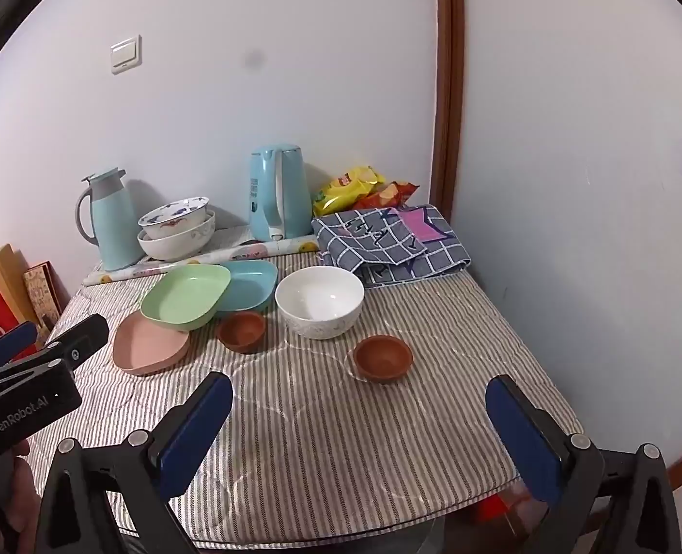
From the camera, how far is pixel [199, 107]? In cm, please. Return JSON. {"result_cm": 58}
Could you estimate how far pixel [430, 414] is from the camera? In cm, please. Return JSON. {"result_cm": 31}
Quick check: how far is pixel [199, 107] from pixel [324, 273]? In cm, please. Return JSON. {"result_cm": 53}
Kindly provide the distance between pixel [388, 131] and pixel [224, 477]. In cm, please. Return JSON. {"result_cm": 79}
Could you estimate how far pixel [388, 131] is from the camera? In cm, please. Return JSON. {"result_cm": 71}
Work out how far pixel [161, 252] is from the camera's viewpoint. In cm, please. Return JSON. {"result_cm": 55}
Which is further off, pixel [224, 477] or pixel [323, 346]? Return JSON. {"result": "pixel [323, 346]"}
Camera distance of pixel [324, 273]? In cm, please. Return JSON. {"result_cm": 46}
